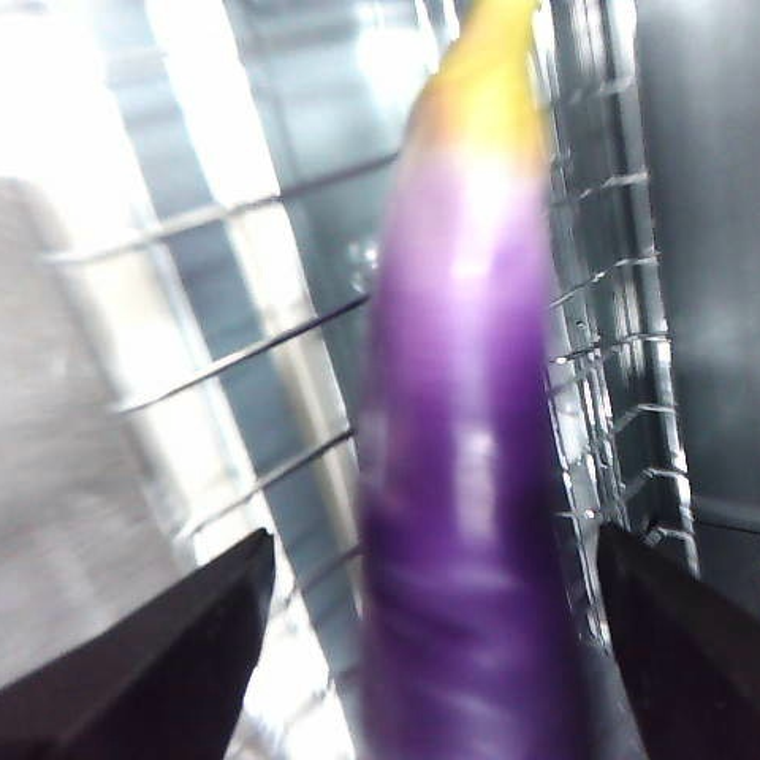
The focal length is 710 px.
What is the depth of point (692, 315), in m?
0.282
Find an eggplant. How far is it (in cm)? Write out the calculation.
Location: (463, 475)
Opposite edges: (367, 391), (543, 379)
Size in pixels = sqrt((543 - 367)^2 + (391 - 379)^2) = 176 px
True size ≈ 2.7 cm
Depth = focal length * true size / size in pixels = 710 * 2.7 / 176 = 10.9 cm
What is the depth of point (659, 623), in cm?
9.3
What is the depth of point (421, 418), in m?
0.102
